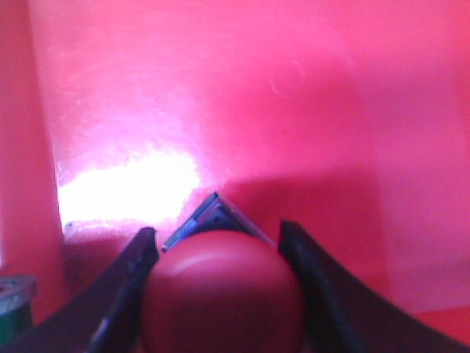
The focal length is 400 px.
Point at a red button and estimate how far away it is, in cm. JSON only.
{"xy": [222, 291], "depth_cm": 8.7}
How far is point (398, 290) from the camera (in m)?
0.18
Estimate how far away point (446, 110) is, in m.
0.18
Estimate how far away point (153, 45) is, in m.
0.19
